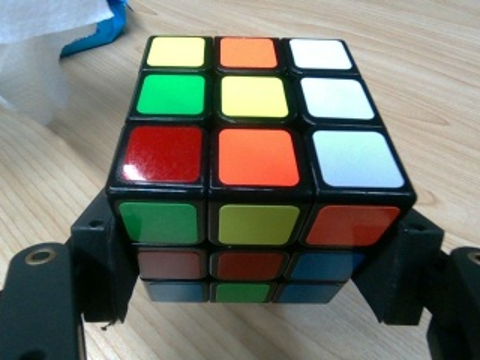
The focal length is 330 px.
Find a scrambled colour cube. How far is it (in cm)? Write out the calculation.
Location: (249, 150)
Opposite edges: (111, 169), (402, 169)
Span in the image = 402 − 111 = 291 px
Real span ≈ 5.8 cm
Distance = focal length × real span / span in the image = 330 × 5.8 / 291 = 6.6 cm
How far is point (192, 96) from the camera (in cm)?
7.7
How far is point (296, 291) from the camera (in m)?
0.09
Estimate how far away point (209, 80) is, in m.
0.08
